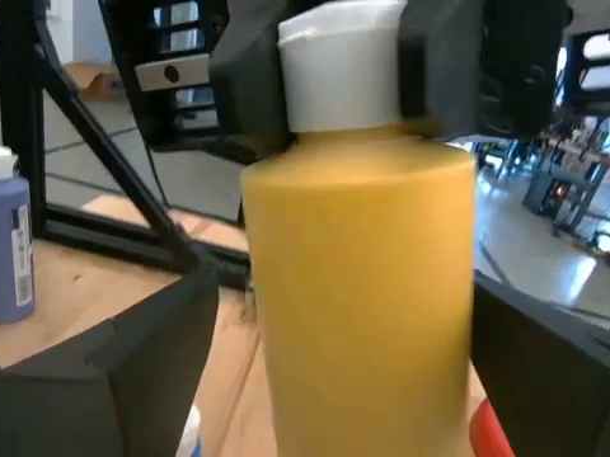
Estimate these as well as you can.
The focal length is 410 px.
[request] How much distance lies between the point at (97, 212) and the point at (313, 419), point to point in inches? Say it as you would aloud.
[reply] twenty-four inches
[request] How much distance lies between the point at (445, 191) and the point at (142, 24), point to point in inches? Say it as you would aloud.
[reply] five inches
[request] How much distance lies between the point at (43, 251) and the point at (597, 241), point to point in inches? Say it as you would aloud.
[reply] one hundred eighty-two inches
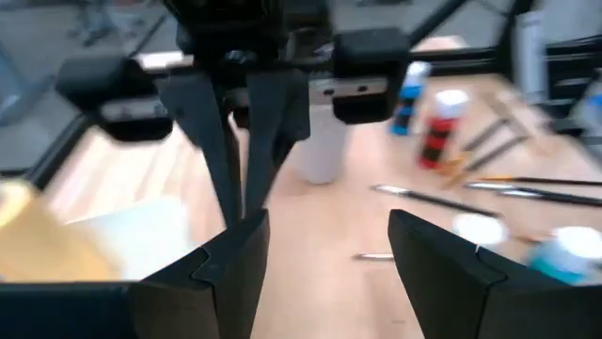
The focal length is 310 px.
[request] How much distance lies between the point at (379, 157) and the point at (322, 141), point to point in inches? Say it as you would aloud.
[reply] five inches
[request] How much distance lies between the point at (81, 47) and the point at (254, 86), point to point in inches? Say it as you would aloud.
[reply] one hundred thirty-five inches
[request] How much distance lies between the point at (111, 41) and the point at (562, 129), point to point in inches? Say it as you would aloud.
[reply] one hundred thirty-three inches
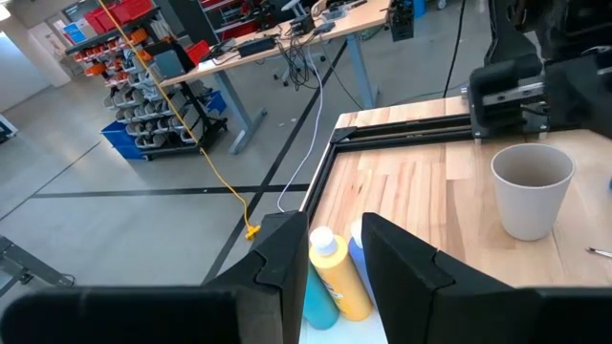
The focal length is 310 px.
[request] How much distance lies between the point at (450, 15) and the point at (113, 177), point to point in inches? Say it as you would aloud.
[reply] one hundred sixty-four inches
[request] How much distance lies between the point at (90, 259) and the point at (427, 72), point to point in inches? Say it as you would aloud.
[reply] one hundred twenty-two inches
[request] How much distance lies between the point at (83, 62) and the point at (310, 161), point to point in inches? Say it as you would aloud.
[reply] eighty-eight inches
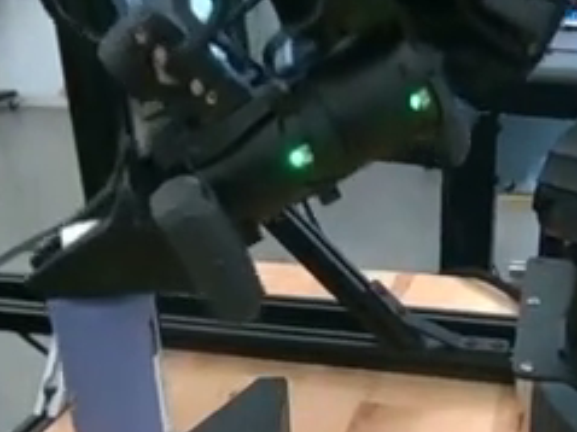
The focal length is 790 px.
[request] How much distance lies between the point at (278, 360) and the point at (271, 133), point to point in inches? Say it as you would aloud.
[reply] twelve inches
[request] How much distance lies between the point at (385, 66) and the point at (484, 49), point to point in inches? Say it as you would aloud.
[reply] two inches
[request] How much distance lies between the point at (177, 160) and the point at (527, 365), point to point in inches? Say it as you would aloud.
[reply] twelve inches
